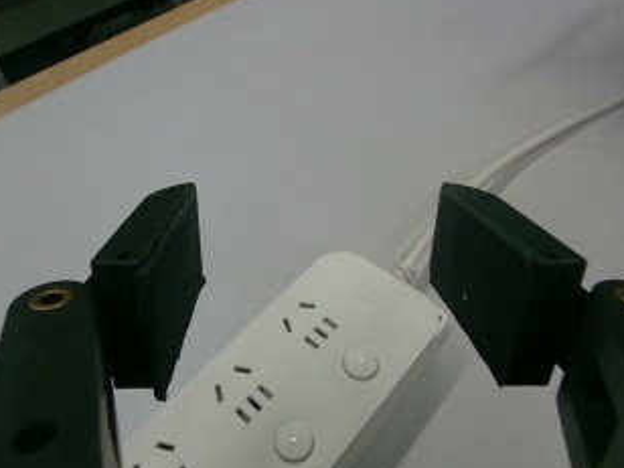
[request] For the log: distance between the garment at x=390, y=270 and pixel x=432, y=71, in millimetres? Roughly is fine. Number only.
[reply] not in the image
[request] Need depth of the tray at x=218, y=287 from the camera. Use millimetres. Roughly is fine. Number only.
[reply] no tray in view
